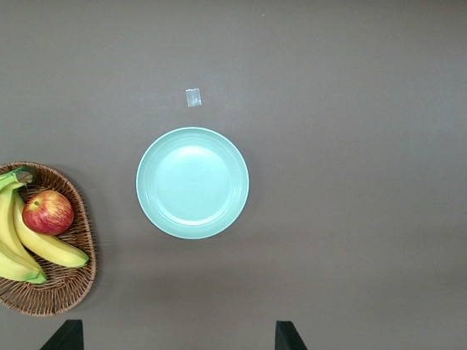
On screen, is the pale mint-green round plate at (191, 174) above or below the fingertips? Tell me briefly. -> The pale mint-green round plate at (191, 174) appears above the fingertips in the shot.
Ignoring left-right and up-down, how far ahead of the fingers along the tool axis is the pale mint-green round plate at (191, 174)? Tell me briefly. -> Around 43.4 centimeters to go.
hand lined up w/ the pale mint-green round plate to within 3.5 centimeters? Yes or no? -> no
